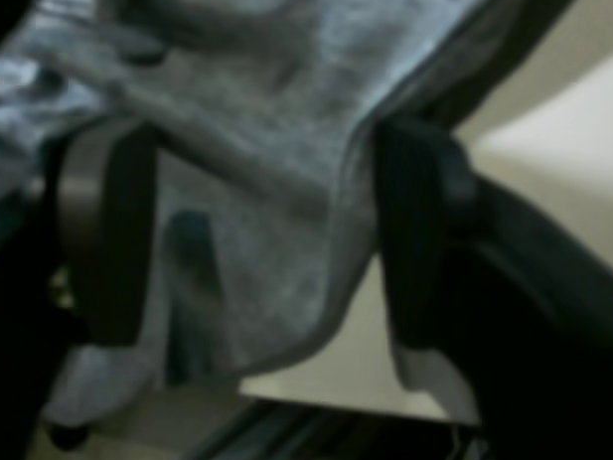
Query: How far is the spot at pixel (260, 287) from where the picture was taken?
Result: 13.1 centimetres
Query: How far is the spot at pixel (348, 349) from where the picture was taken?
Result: 13.2 centimetres
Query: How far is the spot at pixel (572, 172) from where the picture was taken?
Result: 11.5 centimetres
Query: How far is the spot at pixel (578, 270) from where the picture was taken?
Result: 6.9 centimetres
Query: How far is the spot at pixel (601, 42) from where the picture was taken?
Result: 10.8 centimetres
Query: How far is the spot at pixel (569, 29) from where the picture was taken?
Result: 10.9 centimetres
